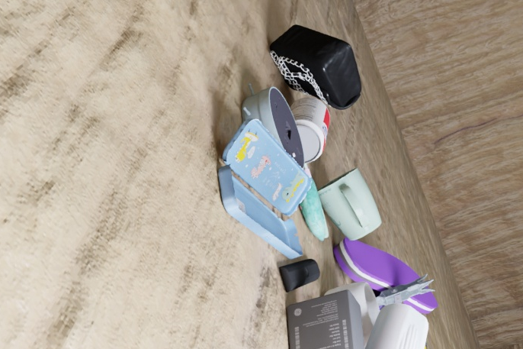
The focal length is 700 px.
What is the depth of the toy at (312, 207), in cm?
107.7
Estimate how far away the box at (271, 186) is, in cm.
86.7
